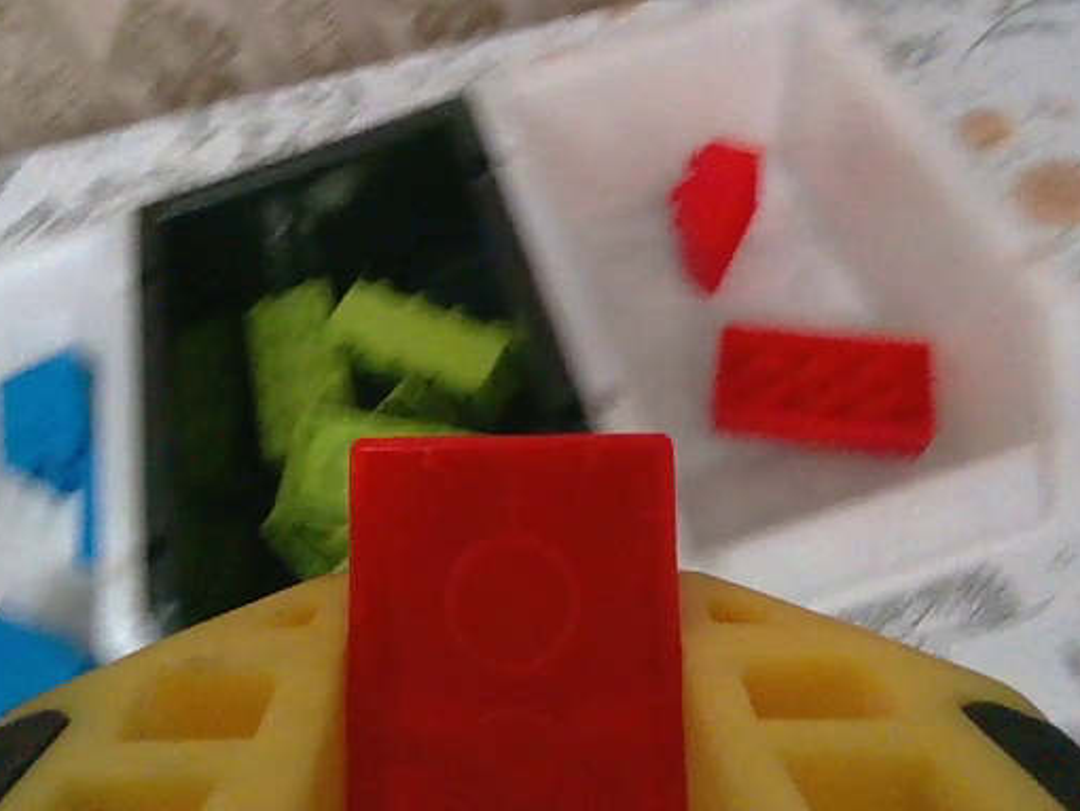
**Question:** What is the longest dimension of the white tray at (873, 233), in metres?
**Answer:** 0.180 metres

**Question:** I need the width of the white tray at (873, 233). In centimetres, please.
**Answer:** 11.9 centimetres

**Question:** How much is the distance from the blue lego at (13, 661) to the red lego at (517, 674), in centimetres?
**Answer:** 24.7 centimetres

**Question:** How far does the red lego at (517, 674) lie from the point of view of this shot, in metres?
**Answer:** 0.065 metres

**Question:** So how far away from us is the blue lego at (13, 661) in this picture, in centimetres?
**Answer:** 24.7 centimetres

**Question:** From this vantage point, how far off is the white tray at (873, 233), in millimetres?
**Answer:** 271 millimetres

